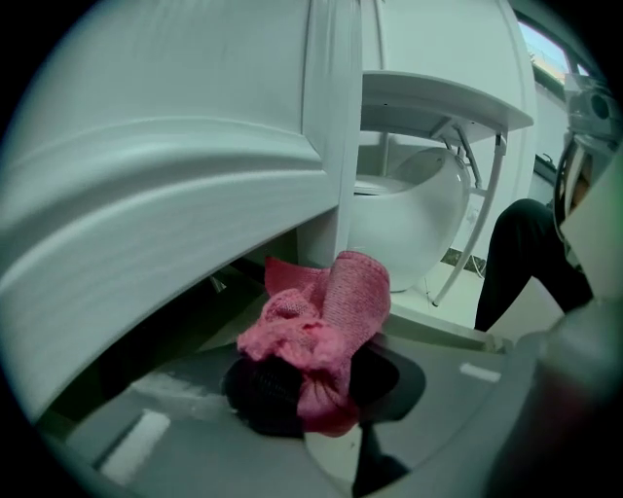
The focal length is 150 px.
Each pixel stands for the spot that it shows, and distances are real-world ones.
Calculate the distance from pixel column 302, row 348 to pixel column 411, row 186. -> Best guess: 495 millimeters.
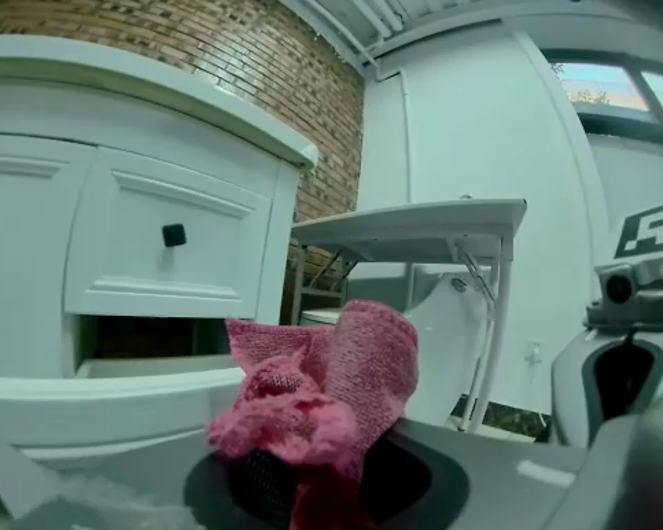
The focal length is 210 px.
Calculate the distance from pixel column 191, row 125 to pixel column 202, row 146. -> Best guess: 40 millimeters.
